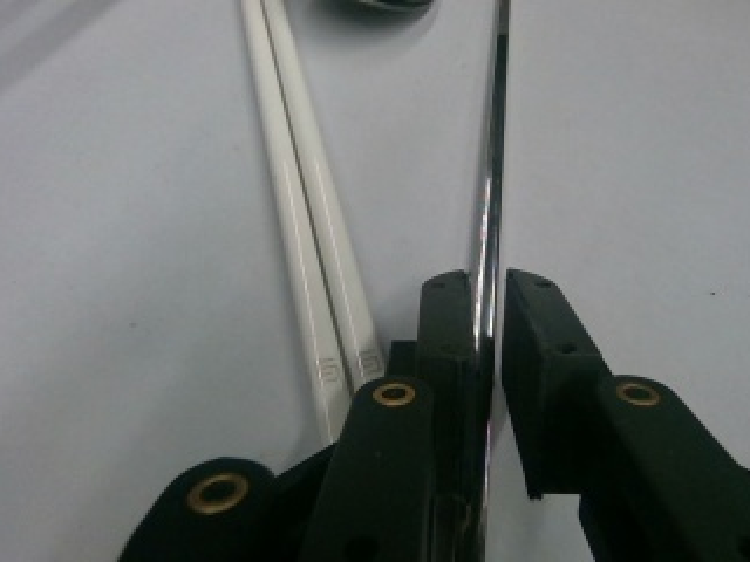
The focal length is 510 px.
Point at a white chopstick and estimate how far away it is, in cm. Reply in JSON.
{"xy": [336, 333], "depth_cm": 11.3}
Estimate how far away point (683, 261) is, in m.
0.14
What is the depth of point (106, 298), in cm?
10.9
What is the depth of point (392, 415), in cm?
6.5
